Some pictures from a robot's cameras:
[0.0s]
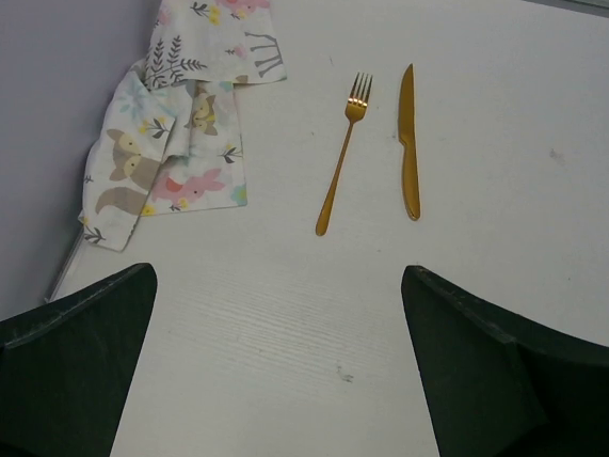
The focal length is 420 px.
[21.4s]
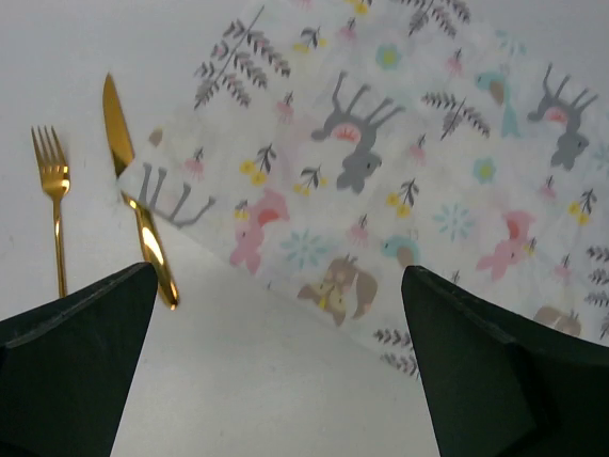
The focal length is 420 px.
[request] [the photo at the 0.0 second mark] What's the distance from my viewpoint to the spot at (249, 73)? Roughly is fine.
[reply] 20 in.
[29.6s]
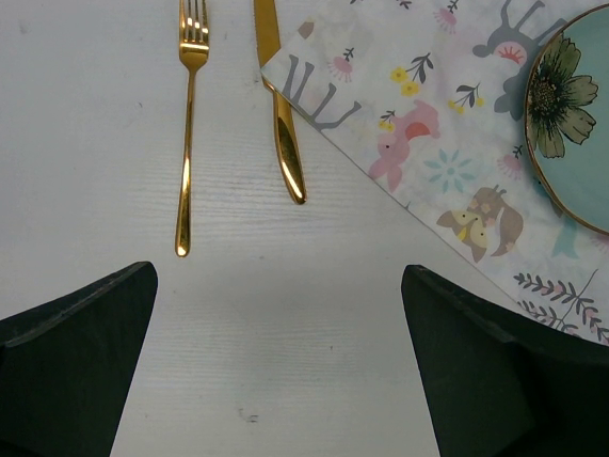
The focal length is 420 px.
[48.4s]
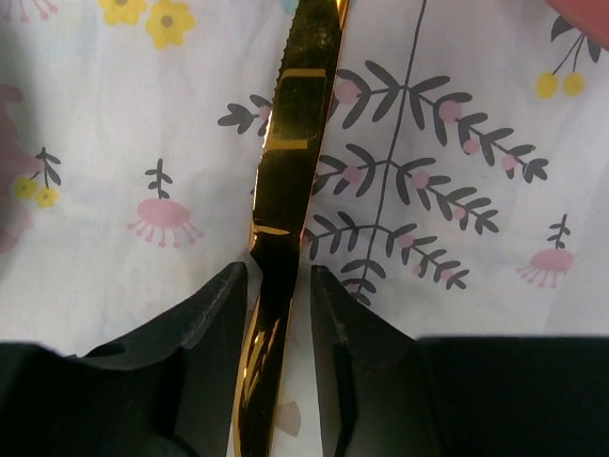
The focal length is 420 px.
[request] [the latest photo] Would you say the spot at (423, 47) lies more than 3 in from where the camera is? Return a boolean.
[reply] True
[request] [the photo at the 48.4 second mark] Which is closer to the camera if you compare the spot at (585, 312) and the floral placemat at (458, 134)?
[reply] The floral placemat at (458, 134).
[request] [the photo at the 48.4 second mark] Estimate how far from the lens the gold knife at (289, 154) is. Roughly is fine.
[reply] 5 in.
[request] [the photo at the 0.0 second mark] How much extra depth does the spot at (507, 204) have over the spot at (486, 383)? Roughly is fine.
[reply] 14 in.
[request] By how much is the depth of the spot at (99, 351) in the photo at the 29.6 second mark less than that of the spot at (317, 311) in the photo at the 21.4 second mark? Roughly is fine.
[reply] 11 in.
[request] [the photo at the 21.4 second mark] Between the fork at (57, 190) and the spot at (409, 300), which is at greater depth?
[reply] The fork at (57, 190).
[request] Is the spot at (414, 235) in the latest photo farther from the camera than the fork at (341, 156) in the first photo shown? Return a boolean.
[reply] False
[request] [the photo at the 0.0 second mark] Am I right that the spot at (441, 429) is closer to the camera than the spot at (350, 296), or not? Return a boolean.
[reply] True
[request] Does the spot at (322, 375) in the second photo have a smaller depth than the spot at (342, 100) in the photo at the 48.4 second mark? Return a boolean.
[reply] False
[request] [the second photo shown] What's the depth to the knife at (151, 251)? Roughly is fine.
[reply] 14 in.
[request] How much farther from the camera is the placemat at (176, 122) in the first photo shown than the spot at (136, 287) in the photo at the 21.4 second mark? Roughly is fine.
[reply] 12 in.
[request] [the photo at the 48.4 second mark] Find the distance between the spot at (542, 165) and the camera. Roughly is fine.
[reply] 6 in.
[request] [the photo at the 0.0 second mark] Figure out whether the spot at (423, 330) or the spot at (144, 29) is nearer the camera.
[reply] The spot at (423, 330).
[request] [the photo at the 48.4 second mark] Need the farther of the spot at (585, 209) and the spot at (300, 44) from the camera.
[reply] The spot at (585, 209).
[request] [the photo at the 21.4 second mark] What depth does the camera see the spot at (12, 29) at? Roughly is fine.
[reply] 14 in.
